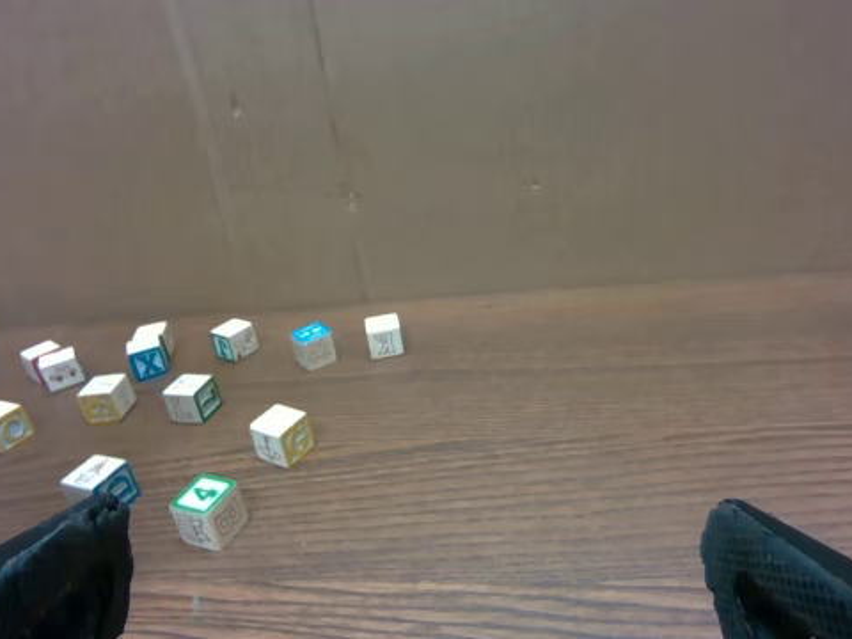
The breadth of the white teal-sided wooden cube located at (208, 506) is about 4.6 centimetres.
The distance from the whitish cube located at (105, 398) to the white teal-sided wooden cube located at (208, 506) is 20.9 centimetres.
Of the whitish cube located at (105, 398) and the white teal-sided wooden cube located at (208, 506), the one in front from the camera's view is the white teal-sided wooden cube.
